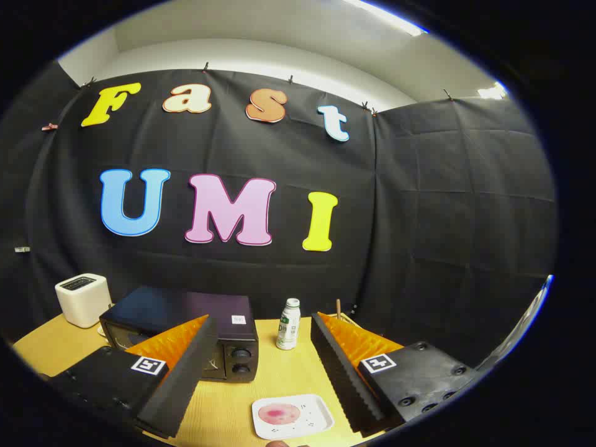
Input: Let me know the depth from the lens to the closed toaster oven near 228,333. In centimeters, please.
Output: I'd estimate 29.7 centimeters.
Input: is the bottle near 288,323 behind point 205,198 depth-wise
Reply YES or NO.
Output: NO
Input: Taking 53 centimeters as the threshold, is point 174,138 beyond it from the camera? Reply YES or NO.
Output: YES
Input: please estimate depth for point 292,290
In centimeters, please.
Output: Approximately 89.6 centimeters.
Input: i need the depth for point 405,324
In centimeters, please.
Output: Point 405,324 sits about 81.2 centimeters away.
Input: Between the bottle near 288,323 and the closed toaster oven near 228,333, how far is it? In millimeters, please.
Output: Somewhere around 252 millimeters.
